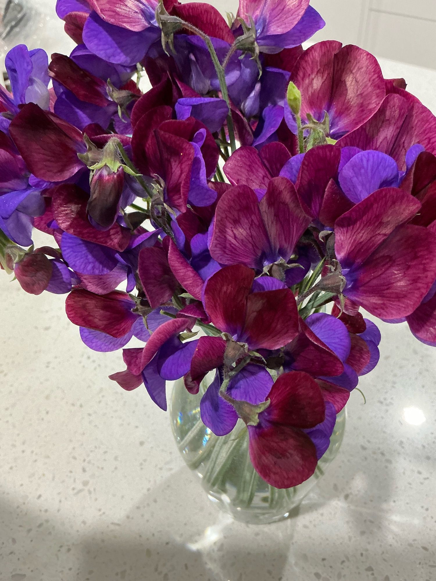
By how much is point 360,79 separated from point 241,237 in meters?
0.12

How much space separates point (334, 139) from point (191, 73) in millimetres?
97

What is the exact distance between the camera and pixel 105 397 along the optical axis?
26.2 inches

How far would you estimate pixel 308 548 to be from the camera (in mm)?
547

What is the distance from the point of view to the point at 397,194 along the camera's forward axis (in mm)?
236

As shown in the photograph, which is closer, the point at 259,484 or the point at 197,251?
the point at 197,251

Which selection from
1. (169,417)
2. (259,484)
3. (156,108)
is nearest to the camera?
(156,108)

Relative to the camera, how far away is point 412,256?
25 centimetres

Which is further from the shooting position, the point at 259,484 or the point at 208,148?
the point at 259,484

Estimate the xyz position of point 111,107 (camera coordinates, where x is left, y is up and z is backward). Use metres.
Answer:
(0.07, 0.12, -0.33)

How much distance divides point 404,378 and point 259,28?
49cm

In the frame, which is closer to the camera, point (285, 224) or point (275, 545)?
point (285, 224)

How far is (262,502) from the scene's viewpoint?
51cm

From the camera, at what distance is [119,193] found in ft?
0.87

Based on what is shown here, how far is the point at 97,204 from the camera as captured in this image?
0.26m

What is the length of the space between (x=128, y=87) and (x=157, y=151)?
10 cm

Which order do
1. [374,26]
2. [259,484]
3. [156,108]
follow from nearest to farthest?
[156,108]
[259,484]
[374,26]

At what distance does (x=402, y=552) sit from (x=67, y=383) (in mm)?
443

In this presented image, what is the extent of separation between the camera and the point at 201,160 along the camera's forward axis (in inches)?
10.6

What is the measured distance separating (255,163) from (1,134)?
145mm

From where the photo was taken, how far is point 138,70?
1.11ft

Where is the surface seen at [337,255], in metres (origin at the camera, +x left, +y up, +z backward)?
(-0.06, 0.02, -0.28)

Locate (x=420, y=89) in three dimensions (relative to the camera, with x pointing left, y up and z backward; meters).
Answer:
(-0.34, 0.34, -0.86)
